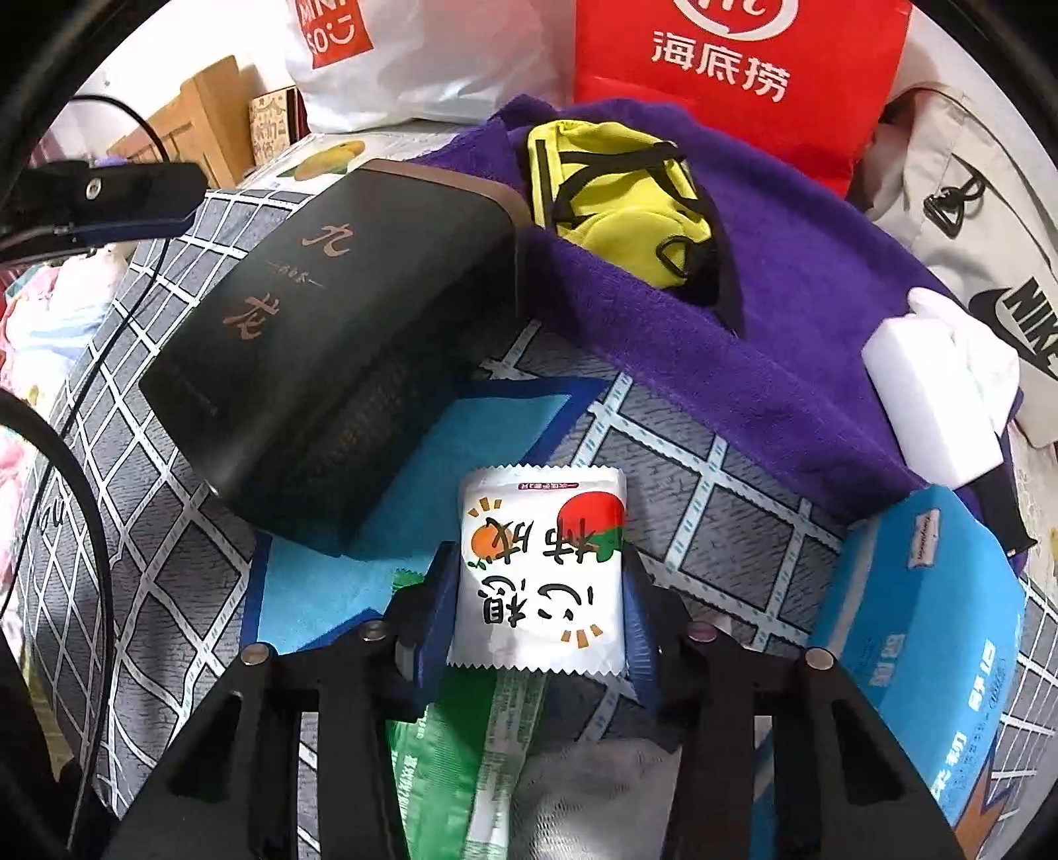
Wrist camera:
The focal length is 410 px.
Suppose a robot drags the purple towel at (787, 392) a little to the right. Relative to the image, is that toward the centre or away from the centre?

Away from the centre

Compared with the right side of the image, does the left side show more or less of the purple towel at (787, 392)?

Less

